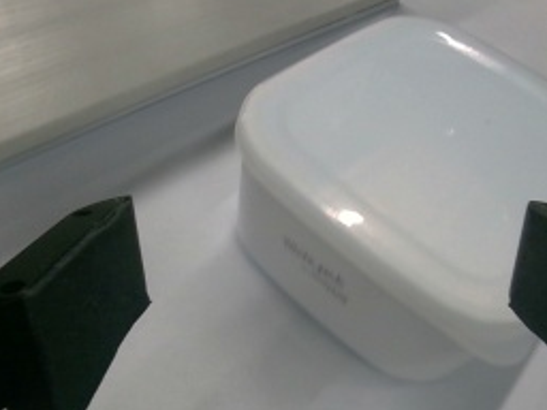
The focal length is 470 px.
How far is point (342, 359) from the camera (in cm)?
17.3
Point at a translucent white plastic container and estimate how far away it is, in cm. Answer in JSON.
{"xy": [404, 135], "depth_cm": 15.7}
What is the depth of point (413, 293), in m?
0.127
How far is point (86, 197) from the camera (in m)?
0.194
